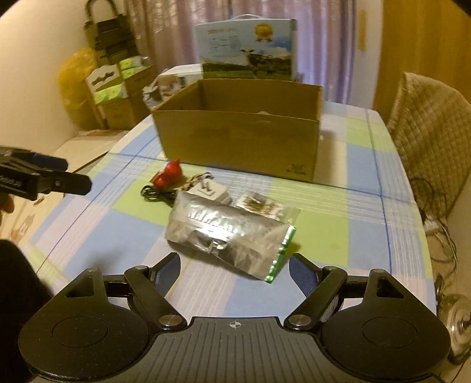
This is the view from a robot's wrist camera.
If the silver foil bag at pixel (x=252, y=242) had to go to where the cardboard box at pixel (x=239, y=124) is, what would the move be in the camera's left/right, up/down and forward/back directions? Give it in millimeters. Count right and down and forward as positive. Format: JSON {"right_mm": -15, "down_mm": -188, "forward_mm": 84}
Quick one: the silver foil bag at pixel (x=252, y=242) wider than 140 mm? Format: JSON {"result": false}
